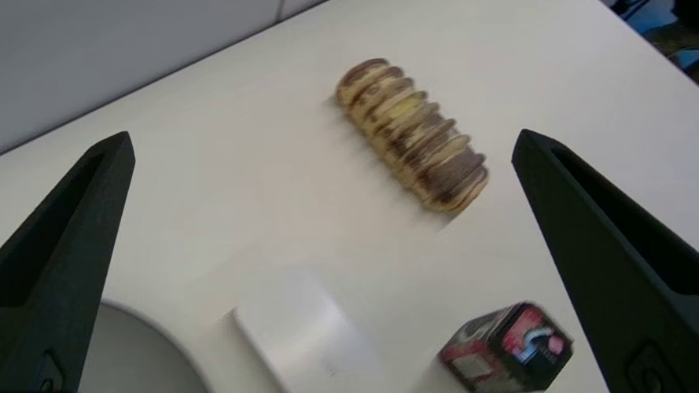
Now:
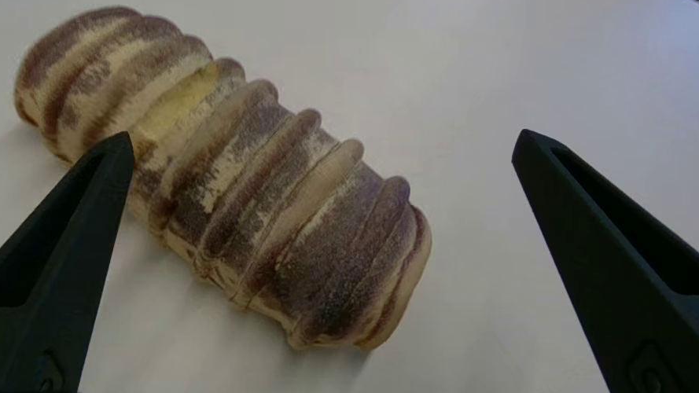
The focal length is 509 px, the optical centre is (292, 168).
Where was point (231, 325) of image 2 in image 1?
[401, 194]
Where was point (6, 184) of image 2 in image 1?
[323, 120]
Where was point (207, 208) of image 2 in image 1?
[408, 146]
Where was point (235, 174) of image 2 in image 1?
[420, 137]
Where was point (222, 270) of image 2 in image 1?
[407, 170]
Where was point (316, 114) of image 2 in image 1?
[454, 121]
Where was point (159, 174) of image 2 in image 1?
[392, 130]
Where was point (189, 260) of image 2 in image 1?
[393, 165]
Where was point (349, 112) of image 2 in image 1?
[468, 122]
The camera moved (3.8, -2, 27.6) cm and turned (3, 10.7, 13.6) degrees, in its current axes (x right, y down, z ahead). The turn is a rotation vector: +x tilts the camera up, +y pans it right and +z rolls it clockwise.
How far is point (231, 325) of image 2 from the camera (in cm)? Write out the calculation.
Match in image 1: (401, 194)
Lens distortion: small
Without the rotation = (401, 194) rotated by (-3, -10.7, -13.6) degrees = (311, 205)
Disparity in y = 205 − 325 = -120 px
Pixels from centre = 205 − 168 = 37 px
Depth = (focal length × move down − pixels from centre × move ahead) / disparity = (509 × (-2) − 37 × 27.6) / (-120) = (-1018 − 1021.2) / (-120) = -2039.2 / (-120) = 17.0 cm
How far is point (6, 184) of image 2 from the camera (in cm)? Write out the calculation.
Match in image 1: (323, 120)
Lens distortion: small
Without the rotation = (323, 120) rotated by (-3, -10.7, -13.6) degrees = (219, 152)
Disparity in x = 219 − 6 = 213 px
Pixels from centre = 219 − 292 = -73 px
Depth = (focal length × move right − pixels from centre × move ahead) / disparity = (509 × 3.8 − (-73) × 27.6) / 213 = (1934.2 − (-2014.8)) / 213 = 3949 / 213 = 18.5 cm
